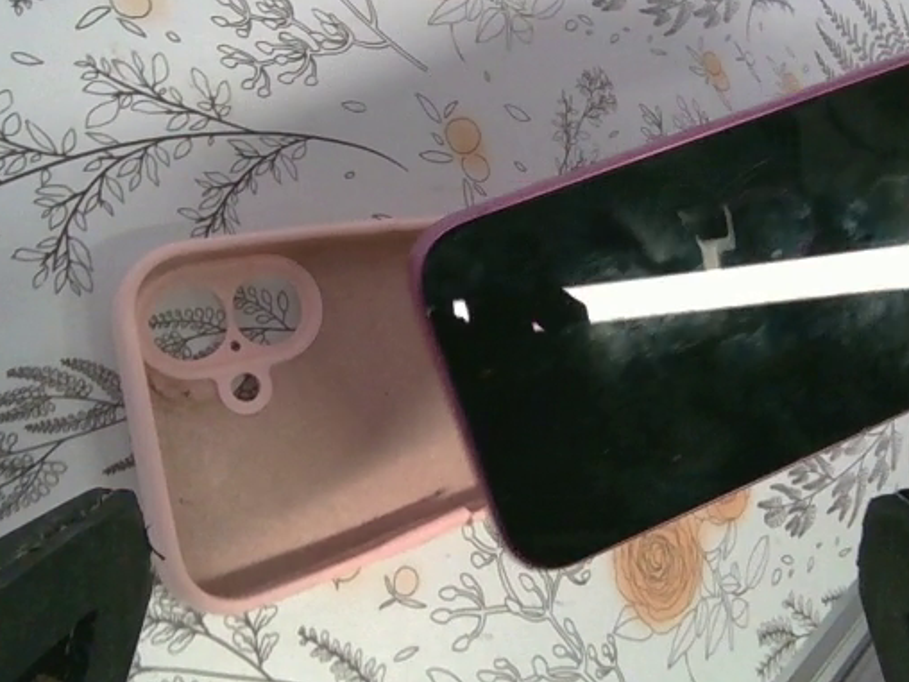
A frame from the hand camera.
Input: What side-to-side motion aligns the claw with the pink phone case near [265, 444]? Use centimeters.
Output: Left by 5.2 centimetres.
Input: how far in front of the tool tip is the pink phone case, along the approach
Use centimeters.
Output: About 6.3 centimetres.
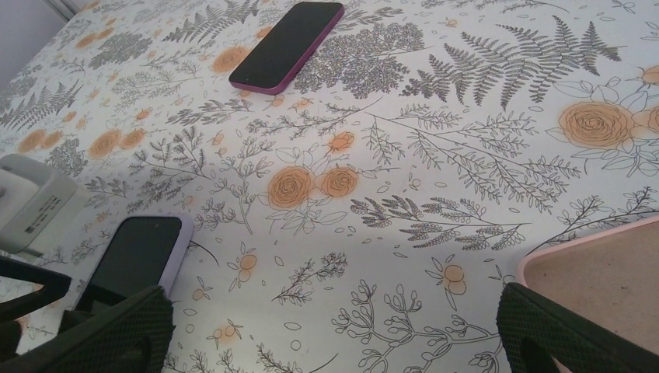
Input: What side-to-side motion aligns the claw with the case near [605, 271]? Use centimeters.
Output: Right by 13.6 centimetres.
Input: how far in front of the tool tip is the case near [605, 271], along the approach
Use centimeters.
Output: About 6.6 centimetres.
